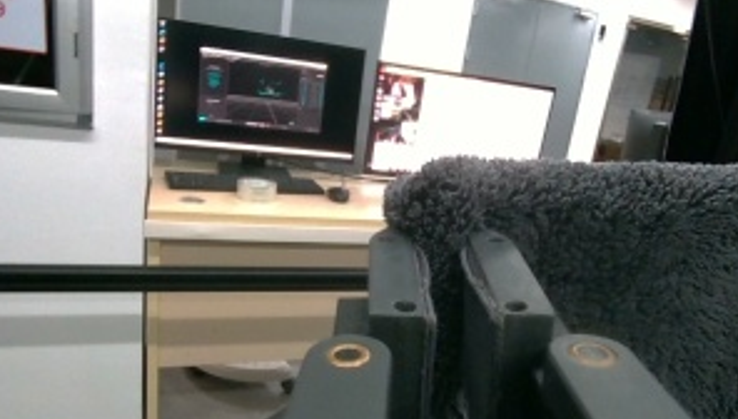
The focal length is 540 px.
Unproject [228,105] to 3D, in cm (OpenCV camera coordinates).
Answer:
(-40.5, -29.7, 158.0)

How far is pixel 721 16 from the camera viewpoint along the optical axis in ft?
4.165

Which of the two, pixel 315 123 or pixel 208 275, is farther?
pixel 315 123

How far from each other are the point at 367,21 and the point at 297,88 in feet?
1.434

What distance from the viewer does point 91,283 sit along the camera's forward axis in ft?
2.983

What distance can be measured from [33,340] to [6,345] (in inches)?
2.06

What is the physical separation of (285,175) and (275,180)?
6.2cm

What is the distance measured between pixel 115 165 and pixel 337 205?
57.8 centimetres

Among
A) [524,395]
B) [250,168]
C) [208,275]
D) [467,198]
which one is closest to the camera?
[524,395]

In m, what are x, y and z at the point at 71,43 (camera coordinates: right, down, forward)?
(-0.568, -0.316, 1.051)

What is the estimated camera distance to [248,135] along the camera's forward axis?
162.3 centimetres

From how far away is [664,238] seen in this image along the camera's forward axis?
127 mm

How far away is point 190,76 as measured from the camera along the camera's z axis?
1.525 meters

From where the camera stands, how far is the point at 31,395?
1196 mm

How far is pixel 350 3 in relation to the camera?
1.859 m

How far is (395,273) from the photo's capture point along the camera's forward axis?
8.9cm

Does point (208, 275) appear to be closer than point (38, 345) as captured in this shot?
Yes

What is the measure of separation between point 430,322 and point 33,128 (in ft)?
3.940

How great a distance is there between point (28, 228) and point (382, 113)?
3.376 feet

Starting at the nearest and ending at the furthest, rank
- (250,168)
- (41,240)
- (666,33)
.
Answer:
(41,240)
(250,168)
(666,33)

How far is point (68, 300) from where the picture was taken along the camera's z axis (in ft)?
3.869

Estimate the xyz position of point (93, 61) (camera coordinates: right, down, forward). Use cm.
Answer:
(-54.1, -29.1, 108.0)
